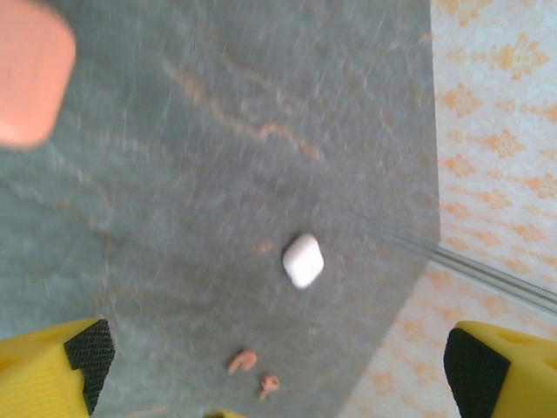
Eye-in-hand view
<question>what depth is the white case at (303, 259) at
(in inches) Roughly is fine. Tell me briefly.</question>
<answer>The camera is separated from the white case at (303, 259) by 14 inches.</answer>
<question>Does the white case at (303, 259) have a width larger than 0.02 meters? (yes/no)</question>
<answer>Yes</answer>
